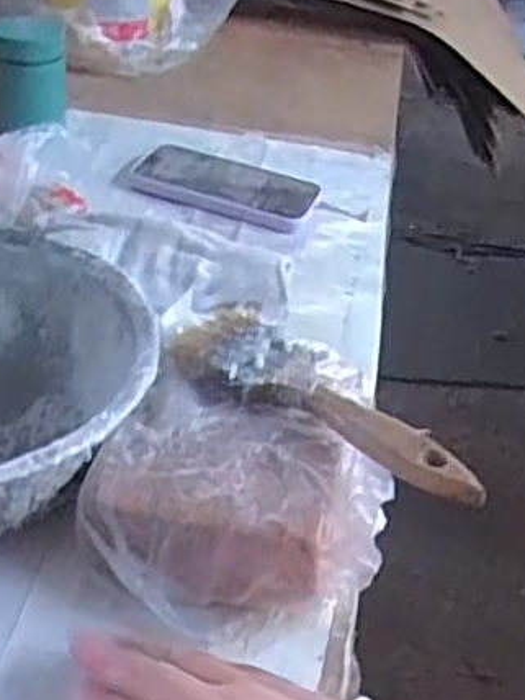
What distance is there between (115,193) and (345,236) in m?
0.189

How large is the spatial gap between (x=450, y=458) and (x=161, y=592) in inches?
5.59

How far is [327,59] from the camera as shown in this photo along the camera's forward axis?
1.103 meters

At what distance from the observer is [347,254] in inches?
28.43

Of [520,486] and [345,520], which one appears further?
[520,486]

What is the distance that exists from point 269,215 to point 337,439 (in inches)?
13.09

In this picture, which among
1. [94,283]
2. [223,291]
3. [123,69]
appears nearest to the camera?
[94,283]

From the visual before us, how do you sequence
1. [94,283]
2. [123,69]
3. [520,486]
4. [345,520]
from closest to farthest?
[345,520], [94,283], [123,69], [520,486]

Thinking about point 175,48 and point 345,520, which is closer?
point 345,520

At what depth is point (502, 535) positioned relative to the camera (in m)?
1.501

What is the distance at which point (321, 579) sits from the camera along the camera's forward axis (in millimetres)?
416

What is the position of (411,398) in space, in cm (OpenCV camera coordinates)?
(26.1, 8.4, 166.8)

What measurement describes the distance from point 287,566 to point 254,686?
0.210 ft

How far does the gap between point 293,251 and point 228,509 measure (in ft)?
1.105

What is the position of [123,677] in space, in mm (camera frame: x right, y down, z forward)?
(-54, 128, 370)

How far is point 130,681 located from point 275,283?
31.9cm

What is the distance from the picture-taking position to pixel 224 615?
1.407ft

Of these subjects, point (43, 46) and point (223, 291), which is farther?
point (43, 46)

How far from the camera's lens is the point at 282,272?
65.4 cm

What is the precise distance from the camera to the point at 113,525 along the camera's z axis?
42.2 cm

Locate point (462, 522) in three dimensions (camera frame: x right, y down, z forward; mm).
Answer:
(312, 269, 1498)

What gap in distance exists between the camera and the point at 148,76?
3.161 feet

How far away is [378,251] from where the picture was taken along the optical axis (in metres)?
0.728
